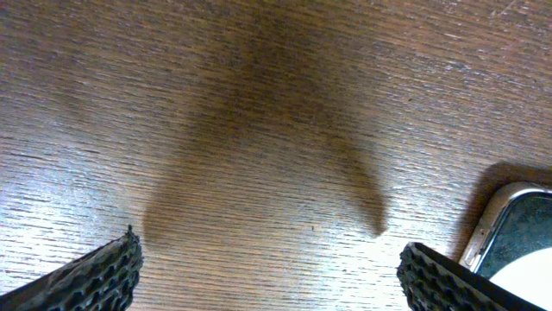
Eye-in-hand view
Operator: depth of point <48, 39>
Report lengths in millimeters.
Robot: Approximately 83mm
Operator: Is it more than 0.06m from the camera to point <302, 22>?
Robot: Yes
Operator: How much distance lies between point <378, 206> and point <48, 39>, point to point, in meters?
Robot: Approximately 0.122m
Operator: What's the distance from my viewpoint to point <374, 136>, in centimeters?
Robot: Approximately 9.8cm
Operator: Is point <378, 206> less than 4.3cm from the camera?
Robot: No
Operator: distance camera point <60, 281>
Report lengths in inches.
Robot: Approximately 2.5in
